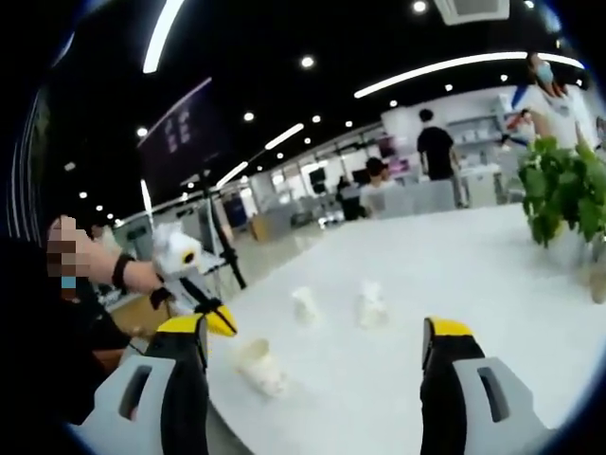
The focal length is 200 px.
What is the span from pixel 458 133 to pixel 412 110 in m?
1.265

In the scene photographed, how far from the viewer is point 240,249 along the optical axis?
5.160 m

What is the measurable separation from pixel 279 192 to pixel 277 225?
2.808 feet

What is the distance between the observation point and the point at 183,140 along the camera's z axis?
0.619 metres

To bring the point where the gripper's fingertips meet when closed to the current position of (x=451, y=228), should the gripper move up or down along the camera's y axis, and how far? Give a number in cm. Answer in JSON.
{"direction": "up", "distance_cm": 6.2}

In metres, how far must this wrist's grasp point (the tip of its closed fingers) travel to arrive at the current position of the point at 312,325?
0.363

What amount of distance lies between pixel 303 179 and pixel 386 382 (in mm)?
5235

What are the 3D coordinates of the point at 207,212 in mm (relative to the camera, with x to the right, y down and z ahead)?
(-412, -69, 704)

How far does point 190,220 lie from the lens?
494.3cm

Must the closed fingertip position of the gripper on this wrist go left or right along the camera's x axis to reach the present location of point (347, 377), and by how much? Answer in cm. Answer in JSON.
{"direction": "right", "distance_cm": 4.5}

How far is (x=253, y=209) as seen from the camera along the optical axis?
513.4cm

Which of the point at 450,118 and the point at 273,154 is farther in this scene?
the point at 273,154

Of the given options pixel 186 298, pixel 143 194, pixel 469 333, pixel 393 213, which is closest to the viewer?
pixel 469 333

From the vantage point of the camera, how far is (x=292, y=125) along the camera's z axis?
170.98 inches

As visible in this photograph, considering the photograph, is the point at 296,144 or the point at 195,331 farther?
the point at 296,144

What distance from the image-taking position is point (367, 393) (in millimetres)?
223

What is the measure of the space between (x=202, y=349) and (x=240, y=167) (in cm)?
549.8

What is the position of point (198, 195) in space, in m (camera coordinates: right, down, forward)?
(-3.280, -0.987, 4.981)

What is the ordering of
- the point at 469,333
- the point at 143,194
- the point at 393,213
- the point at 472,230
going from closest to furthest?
1. the point at 469,333
2. the point at 472,230
3. the point at 393,213
4. the point at 143,194

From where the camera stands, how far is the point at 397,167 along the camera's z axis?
2817 millimetres

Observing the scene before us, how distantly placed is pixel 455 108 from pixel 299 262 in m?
4.872

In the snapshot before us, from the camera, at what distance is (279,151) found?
5.030 meters

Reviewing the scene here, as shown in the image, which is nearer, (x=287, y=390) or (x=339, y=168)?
(x=287, y=390)

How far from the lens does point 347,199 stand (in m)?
4.824

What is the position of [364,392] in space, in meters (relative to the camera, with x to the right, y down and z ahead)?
(0.078, 0.250, 0.227)

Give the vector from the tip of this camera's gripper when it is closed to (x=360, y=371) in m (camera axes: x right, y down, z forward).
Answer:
(0.068, 0.184, 0.147)

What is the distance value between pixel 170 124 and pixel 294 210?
470.8cm
